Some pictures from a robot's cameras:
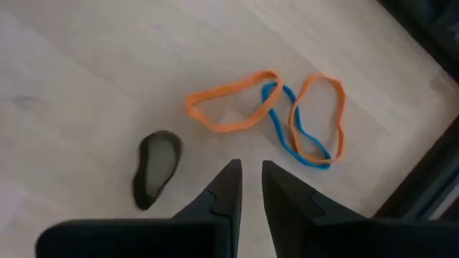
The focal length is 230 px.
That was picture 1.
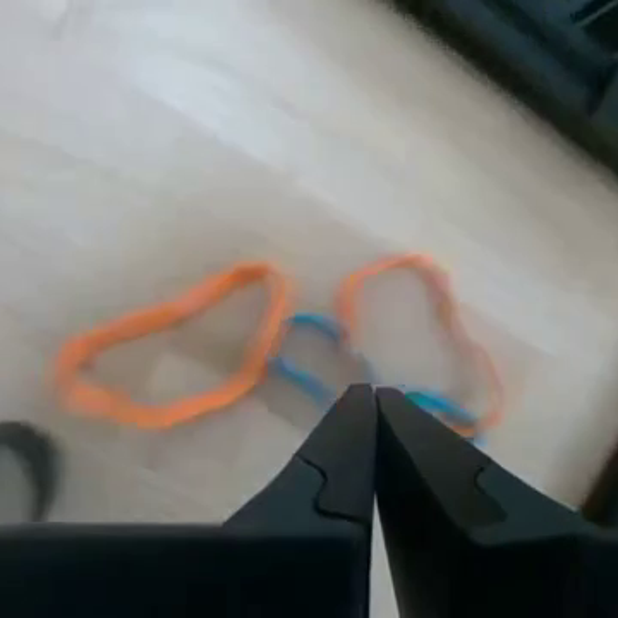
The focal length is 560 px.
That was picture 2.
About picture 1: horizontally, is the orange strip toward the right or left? right
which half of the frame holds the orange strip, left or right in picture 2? left
